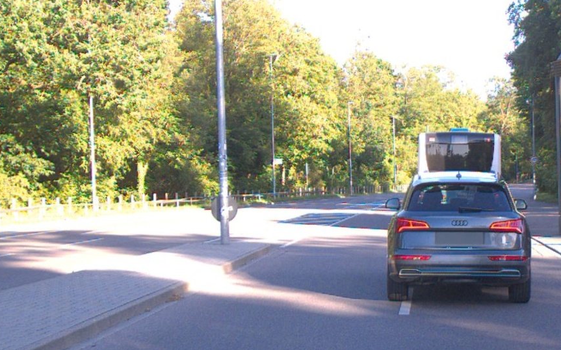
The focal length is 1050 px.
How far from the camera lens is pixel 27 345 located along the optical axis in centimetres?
958

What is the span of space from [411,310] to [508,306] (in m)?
1.31

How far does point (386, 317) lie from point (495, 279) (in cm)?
138

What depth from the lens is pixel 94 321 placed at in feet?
36.9

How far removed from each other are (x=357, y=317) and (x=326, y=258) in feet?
32.2

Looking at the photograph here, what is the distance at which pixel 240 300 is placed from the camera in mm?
14321

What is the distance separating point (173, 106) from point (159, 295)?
57031 millimetres

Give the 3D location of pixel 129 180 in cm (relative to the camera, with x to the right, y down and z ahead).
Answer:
(-1091, 40, 7782)

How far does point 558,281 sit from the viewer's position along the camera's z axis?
16321 mm

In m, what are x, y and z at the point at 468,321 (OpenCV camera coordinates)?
(2.16, 1.62, 11.97)

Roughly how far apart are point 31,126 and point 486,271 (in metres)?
47.6

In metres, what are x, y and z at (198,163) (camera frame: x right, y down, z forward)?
(-6.20, -0.86, 80.88)

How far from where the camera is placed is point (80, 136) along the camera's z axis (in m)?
60.8

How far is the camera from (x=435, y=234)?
12544mm

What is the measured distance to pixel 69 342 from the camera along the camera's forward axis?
32.7ft

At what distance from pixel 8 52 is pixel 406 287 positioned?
41.9 metres

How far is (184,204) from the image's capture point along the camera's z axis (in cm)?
7766

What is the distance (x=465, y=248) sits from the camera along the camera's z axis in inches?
489
